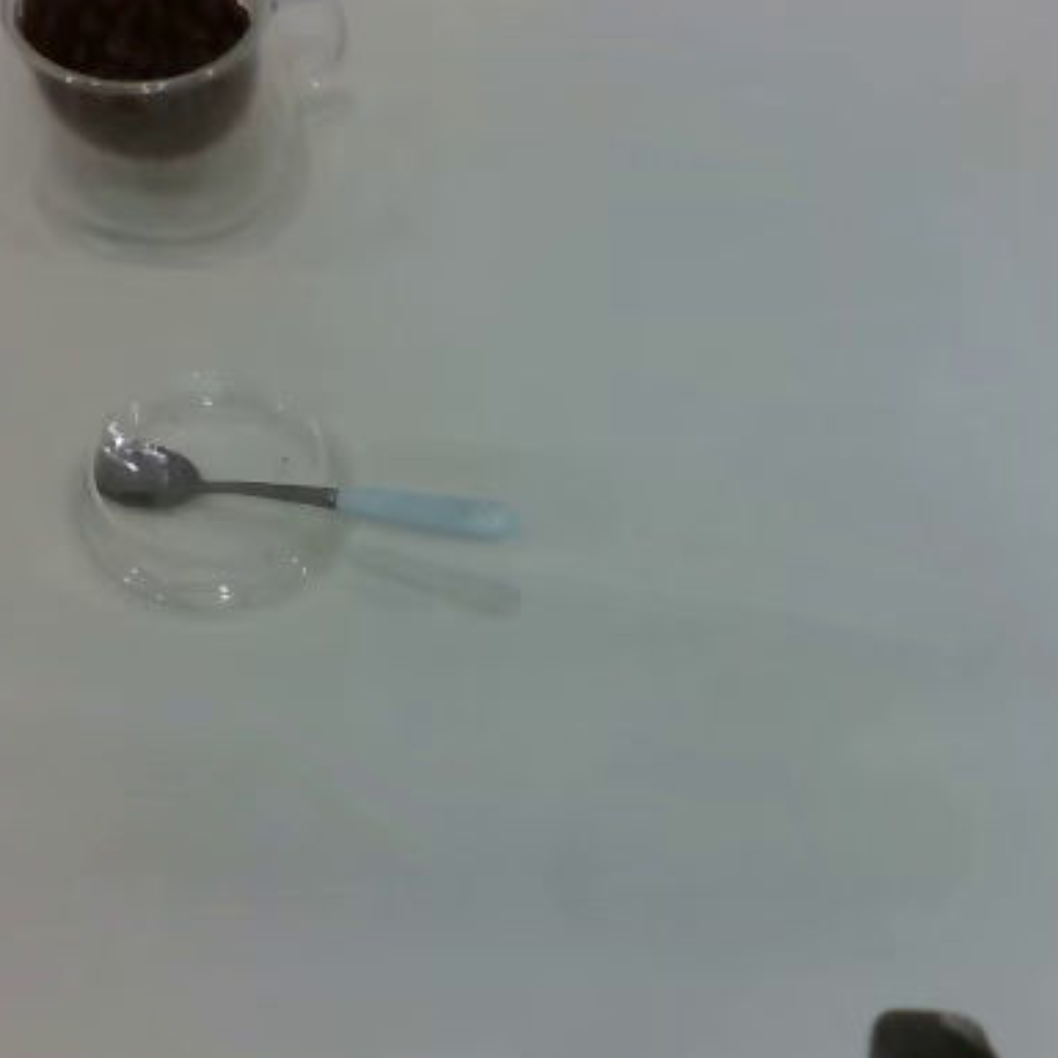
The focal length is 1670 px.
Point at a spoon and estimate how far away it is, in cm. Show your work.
Position in the image: (141, 475)
Endpoints: (94, 467), (513, 537)
Size in the image = sqrt((513 - 94)^2 + (537 - 467)^2) = 425 px
Physical size: about 13.9 cm
Depth = focal length * physical size / size in the image = 1670 * 13.9 / 425 = 54.6 cm
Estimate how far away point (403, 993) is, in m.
0.48
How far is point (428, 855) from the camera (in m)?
0.50
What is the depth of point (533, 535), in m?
0.56
